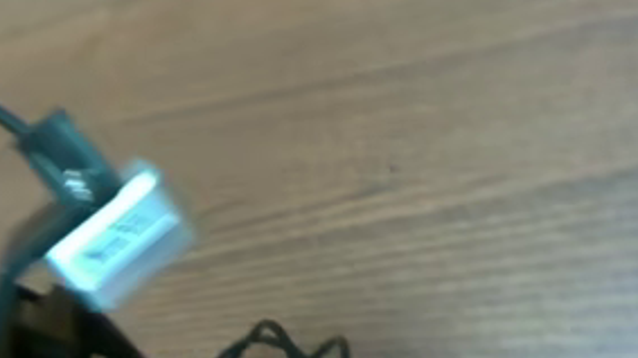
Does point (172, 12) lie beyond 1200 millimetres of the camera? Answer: no
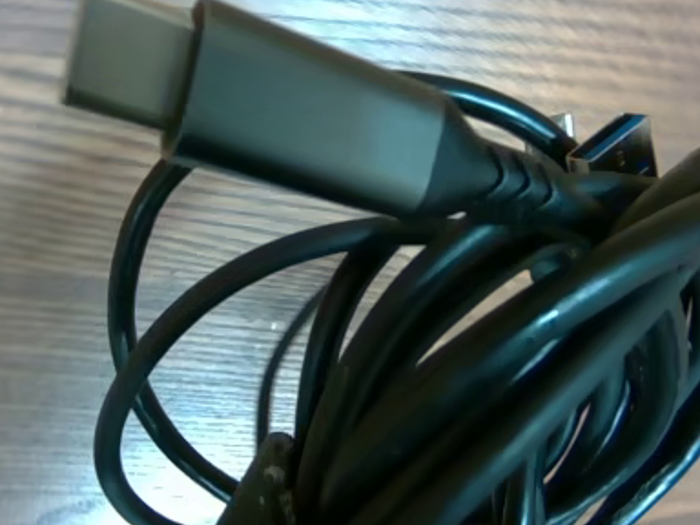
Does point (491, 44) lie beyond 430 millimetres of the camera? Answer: no
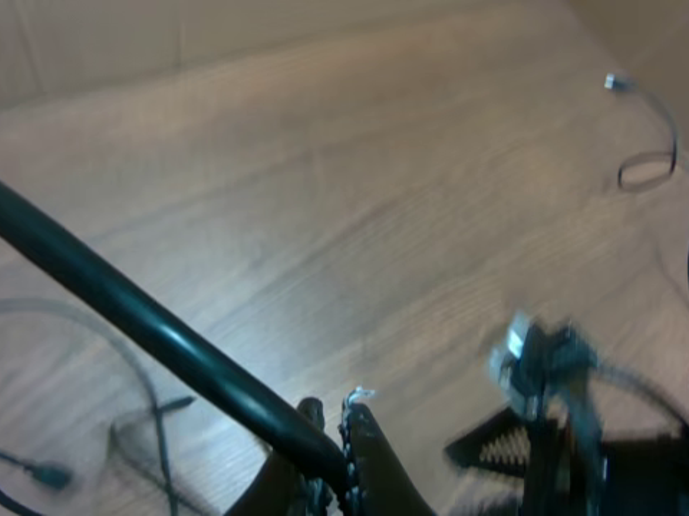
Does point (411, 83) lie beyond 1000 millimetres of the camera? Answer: no
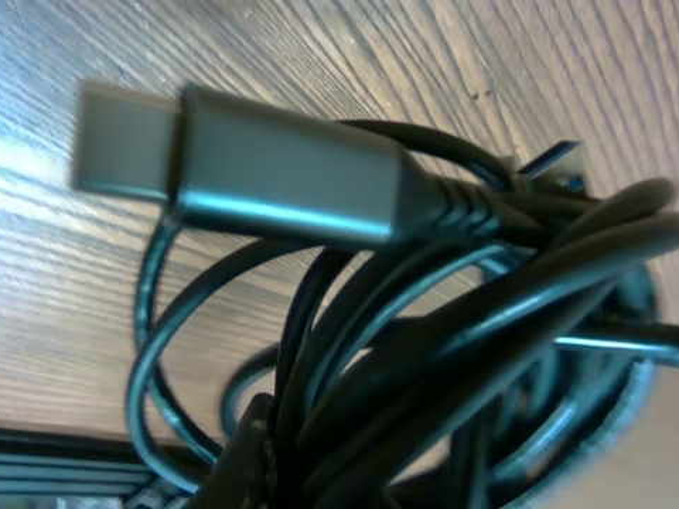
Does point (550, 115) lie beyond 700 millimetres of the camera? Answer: no
